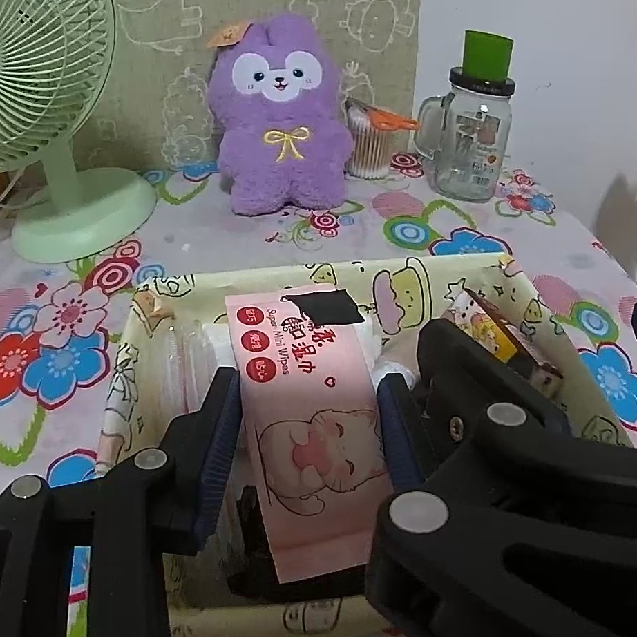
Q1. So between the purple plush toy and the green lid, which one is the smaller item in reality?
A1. the green lid

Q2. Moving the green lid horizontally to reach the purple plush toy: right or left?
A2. left

